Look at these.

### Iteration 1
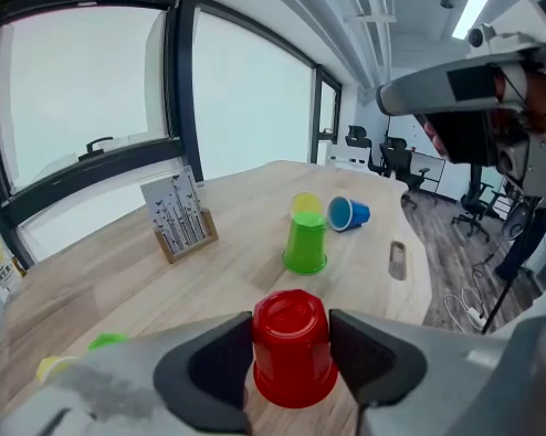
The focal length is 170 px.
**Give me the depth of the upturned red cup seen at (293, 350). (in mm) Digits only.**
85

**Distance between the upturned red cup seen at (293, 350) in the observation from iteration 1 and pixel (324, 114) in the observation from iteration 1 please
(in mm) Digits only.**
2694


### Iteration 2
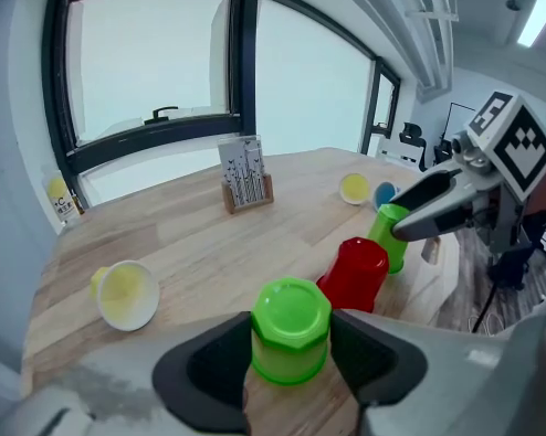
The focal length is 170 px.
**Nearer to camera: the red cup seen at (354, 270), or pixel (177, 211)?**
red cup seen at (354, 270)

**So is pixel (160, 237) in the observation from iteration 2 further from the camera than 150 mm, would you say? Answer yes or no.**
Yes

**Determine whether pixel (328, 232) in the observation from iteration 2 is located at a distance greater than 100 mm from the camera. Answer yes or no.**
Yes

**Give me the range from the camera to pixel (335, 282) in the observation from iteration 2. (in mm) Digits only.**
140

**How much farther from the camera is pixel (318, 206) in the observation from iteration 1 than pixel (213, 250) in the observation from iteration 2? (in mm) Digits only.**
88

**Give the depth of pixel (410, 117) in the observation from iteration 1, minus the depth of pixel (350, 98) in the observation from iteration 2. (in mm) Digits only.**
821

